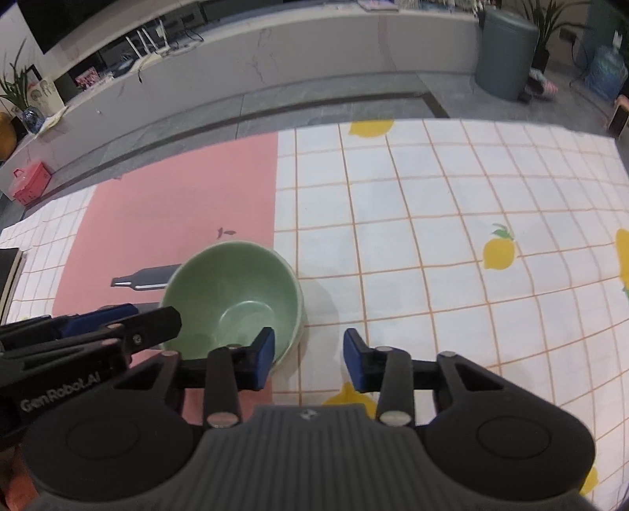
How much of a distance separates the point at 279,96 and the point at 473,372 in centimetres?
123.3

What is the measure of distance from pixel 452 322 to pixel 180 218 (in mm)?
264

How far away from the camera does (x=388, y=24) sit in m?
0.85

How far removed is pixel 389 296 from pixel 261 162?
190 mm

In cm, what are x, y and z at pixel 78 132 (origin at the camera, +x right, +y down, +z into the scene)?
(-121.3, -69.7, 107.2)

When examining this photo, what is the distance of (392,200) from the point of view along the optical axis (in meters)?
0.25

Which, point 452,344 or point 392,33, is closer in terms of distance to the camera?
point 452,344

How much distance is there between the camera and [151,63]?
2.943 ft

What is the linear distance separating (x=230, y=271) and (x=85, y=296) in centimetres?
20.0

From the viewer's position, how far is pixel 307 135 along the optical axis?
302 mm

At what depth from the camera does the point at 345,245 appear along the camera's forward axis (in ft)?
0.77

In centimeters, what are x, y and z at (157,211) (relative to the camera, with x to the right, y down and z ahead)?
(-16.6, -5.9, 28.8)

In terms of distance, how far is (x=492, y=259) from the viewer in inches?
8.20

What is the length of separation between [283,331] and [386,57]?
127.0 cm

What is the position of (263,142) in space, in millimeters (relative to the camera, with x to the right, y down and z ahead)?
(-51, -137, 307)

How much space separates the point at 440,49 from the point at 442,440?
141.8 cm

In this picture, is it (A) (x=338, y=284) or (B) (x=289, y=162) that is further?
(B) (x=289, y=162)

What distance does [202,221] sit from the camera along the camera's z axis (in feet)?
0.88

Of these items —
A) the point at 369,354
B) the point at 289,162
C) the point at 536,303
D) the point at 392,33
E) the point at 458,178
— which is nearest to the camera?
the point at 369,354

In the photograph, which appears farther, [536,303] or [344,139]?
[344,139]

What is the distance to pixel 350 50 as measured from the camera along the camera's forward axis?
96.9 cm

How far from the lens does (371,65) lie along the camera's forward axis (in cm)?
102.8

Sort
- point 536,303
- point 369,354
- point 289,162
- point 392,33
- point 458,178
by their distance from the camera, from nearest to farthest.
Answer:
point 369,354, point 536,303, point 458,178, point 289,162, point 392,33
